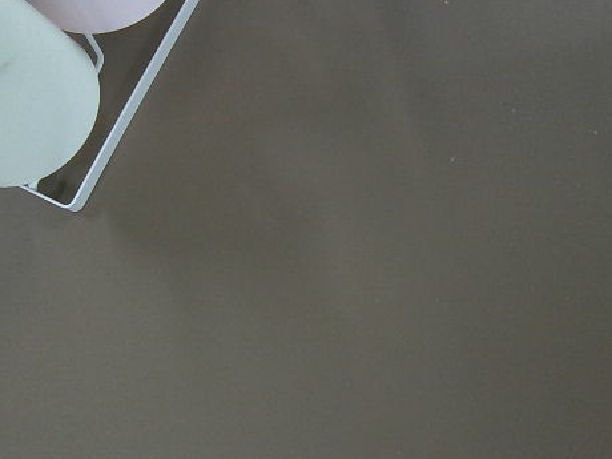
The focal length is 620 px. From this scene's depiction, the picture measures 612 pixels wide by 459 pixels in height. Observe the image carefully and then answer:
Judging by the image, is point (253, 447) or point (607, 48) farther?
point (607, 48)

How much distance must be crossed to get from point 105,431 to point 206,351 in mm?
68

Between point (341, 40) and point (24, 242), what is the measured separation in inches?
8.52

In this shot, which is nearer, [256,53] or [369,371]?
[369,371]

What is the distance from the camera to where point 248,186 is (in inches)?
13.88

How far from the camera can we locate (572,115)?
359 millimetres

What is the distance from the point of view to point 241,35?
364 mm

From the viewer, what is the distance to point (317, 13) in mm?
366

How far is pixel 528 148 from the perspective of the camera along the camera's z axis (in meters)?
0.36

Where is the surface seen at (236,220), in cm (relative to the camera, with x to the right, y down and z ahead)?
(-4.0, -0.5, 35.0)

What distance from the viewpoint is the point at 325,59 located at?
0.36 meters

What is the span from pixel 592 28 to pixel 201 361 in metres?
0.30

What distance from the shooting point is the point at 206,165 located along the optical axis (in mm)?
354

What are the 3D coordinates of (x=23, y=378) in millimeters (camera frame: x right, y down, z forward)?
(-154, 81, 338)

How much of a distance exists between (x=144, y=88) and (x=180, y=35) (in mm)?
40

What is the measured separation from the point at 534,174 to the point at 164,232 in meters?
0.21

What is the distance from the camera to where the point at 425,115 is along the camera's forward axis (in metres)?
0.36

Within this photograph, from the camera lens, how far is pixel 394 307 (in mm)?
345

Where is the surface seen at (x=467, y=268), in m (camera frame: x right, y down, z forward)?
(0.090, 0.021, 0.348)

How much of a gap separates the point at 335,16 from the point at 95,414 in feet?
0.87

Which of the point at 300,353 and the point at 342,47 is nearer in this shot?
the point at 300,353
